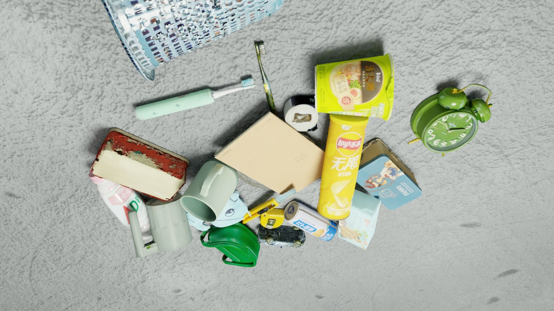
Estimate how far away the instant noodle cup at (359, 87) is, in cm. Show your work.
Edge pixels: (315, 87), (394, 87)
Real size ≈ 13.2 cm
Size in the image = 394 − 315 = 79 px
Focal length ≈ 400 px
Depth = focal length × real size / size in the image = 400 × 13.2 / 79 = 66.8 cm
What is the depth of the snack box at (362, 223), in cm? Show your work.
Edge pixels: (372, 195), (350, 243)
Real size ≈ 12.0 cm
Size in the image = √((372 − 350)² + (243 − 195)²) = 53 px
Depth = focal length × real size / size in the image = 400 × 12.0 / 53 = 90.6 cm
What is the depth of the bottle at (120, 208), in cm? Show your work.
Edge pixels: (89, 173), (148, 242)
Real size ≈ 19.5 cm
Size in the image = √((148 − 89)² + (242 − 173)²) = 91 px
Depth = focal length × real size / size in the image = 400 × 19.5 / 91 = 85.7 cm
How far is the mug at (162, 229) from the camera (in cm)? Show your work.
Edge pixels: (131, 231), (187, 219)
Real size ≈ 12.3 cm
Size in the image = √((187 − 131)² + (231 − 219)²) = 57 px
Depth = focal length × real size / size in the image = 400 × 12.3 / 57 = 86.3 cm
